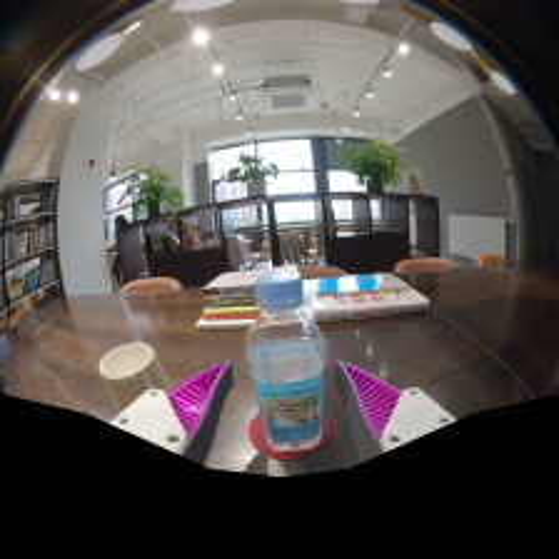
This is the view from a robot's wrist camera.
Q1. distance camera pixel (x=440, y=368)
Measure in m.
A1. 0.237 meters

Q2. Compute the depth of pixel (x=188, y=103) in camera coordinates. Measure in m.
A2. 3.322 meters

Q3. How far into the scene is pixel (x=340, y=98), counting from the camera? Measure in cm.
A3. 371.6 centimeters

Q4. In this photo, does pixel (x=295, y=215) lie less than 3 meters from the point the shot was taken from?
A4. No

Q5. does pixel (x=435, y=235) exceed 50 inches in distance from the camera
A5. Yes

